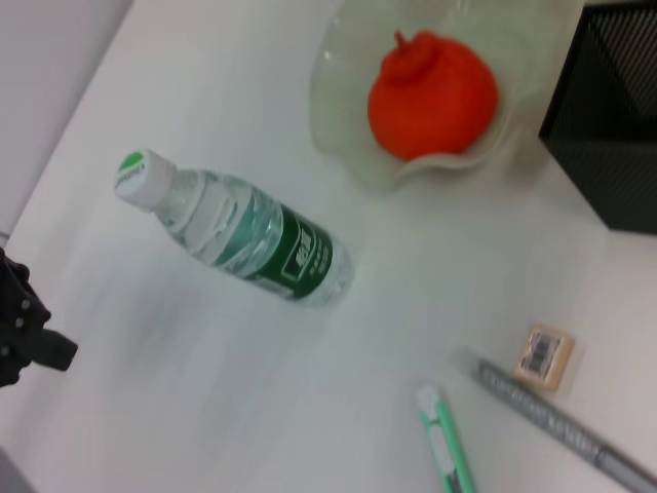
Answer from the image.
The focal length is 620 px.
1. For a 0.1 meters opening, is the bottle located at (229, 225) narrow enough? Return JSON.
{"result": true}
2. What depth would a depth sensor at the camera report for the bottle located at (229, 225)? Measure in metres. Return JSON.
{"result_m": 0.377}
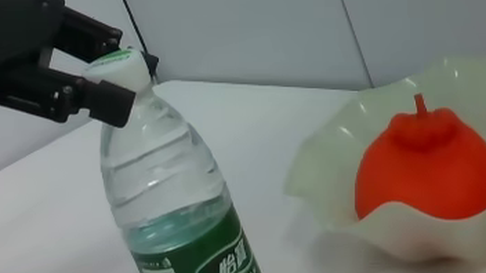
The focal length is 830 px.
3. What depth would a depth sensor at the camera report for the bottle located at (169, 199)? Measure in metres. Return JSON.
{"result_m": 0.425}
